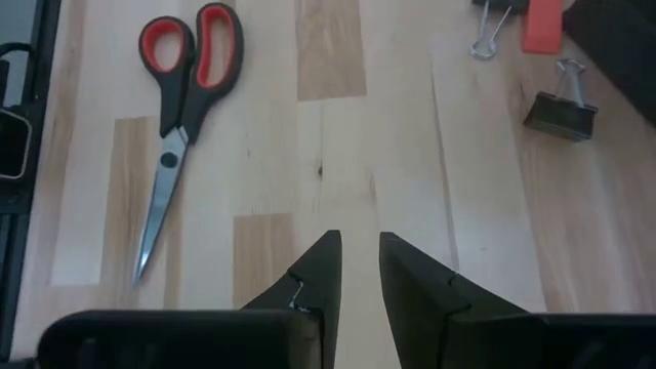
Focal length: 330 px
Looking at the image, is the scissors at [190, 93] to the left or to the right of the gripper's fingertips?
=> left
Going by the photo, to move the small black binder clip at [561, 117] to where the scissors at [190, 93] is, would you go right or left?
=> left
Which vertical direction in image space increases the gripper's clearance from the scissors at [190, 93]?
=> down
